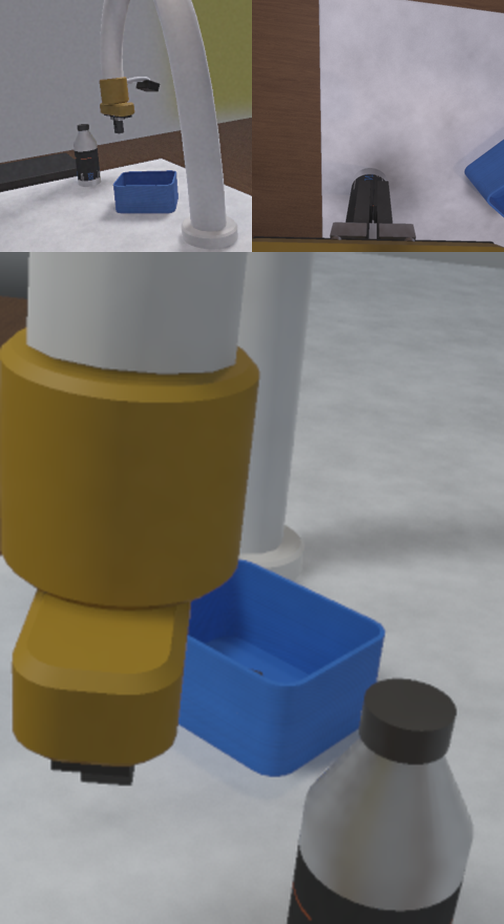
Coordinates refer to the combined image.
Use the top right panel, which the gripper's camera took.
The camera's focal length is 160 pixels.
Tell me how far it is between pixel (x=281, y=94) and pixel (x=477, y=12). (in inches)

45.1 inches

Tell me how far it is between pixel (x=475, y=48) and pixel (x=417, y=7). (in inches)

3.3 inches

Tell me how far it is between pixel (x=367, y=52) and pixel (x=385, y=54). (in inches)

0.8 inches

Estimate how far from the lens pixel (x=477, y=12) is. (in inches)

7.2 inches

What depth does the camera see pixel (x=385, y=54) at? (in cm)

19.5 centimetres

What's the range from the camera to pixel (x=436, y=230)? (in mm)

319 millimetres

